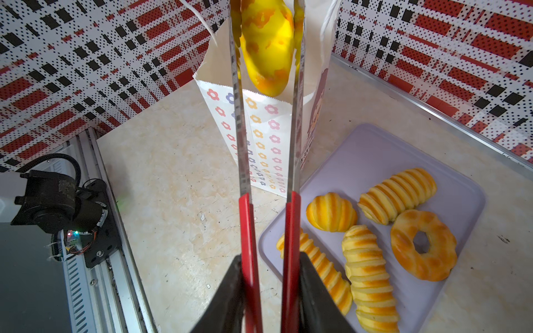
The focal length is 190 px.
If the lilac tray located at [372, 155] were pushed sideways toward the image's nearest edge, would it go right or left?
right

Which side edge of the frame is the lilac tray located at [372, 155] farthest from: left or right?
left

